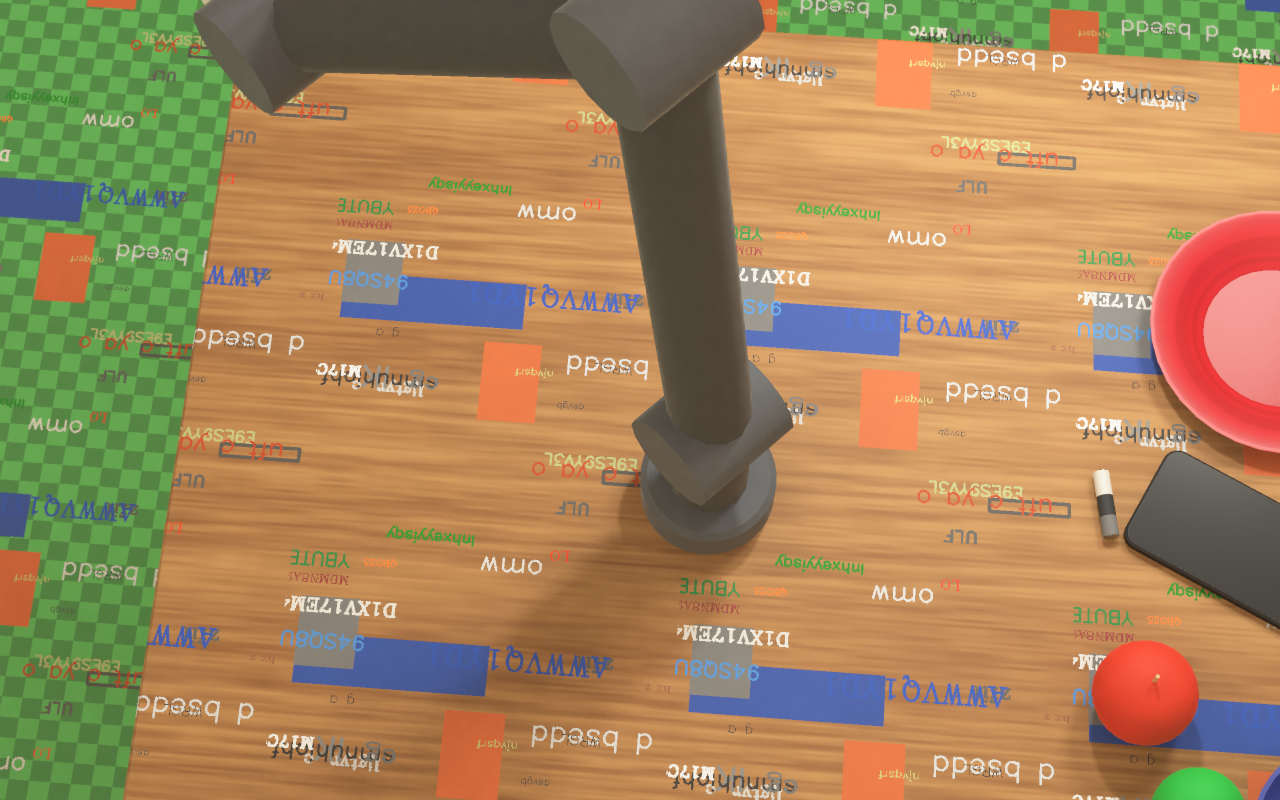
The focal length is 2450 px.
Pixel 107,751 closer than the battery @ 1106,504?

no

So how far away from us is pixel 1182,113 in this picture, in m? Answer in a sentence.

The depth is 1.67m.

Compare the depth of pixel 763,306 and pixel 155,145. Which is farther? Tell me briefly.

Pixel 155,145, by depth.

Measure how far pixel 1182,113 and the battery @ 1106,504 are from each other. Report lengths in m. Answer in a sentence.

That's roughly 0.29m.

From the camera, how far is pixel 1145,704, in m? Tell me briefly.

Looks like 1.46m.

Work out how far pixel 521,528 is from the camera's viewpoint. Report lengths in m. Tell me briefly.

Estimated at 1.56m.

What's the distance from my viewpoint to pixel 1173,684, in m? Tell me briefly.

Maybe 1.47m.

